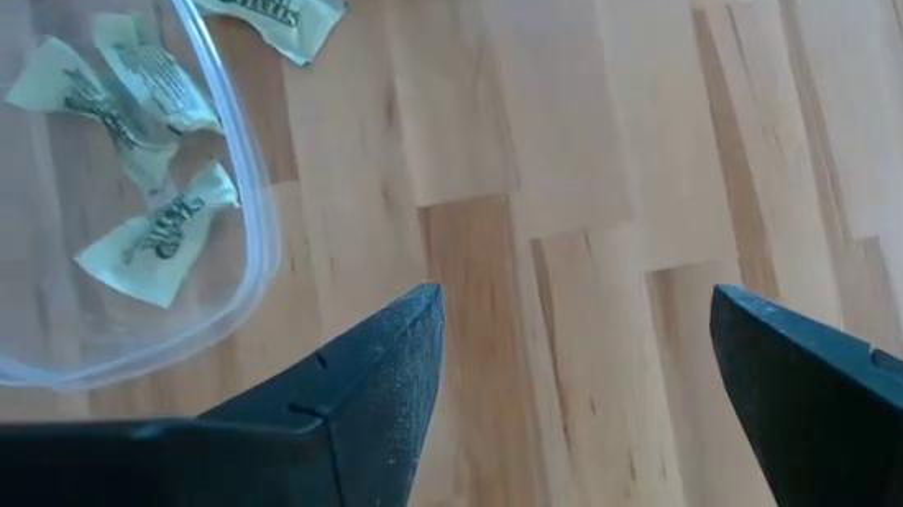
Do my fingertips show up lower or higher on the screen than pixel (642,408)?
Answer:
In the image, the fingertips appear higher than pixel (642,408).
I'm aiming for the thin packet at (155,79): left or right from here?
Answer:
Pretty sure it's left.
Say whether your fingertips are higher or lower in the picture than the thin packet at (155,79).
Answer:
In the picture, the fingertips appear lower than the thin packet at (155,79).
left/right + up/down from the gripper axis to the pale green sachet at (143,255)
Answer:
It's 6.3 in to the left and 1.2 in down in the gripper's frame.
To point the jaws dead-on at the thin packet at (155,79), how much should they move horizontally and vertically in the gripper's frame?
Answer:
To line the gripper up with the thin packet at (155,79) in its own frame, it should move 6.0 in to the left and 1.3 in up.
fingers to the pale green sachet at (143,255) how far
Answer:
7.3 in, roughly.
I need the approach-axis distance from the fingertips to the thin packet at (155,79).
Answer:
Roughly 4.2 in ahead of the tips.
